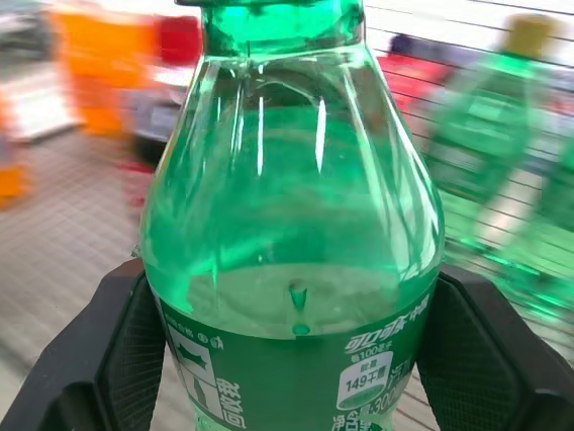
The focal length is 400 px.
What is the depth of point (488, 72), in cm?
21.4
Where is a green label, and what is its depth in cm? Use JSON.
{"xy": [297, 384], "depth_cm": 6.8}
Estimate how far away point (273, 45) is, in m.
0.064
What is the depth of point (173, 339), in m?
0.073
